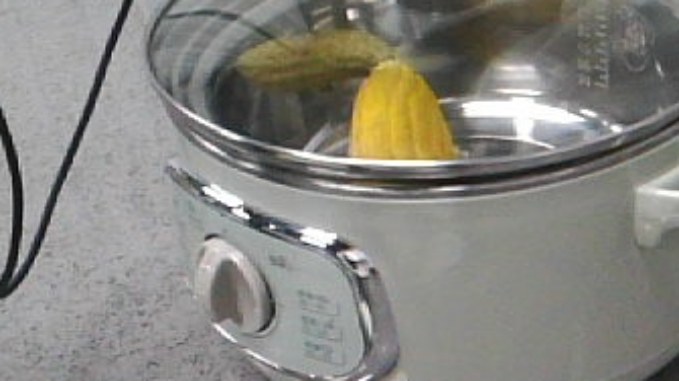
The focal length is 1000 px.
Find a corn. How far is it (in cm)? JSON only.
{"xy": [400, 122], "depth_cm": 44.1}
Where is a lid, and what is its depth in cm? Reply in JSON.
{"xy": [592, 1], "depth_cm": 47.9}
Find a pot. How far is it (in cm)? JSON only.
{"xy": [503, 284], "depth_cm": 34.7}
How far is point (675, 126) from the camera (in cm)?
34.5
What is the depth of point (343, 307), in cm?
34.8
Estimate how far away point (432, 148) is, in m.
0.436
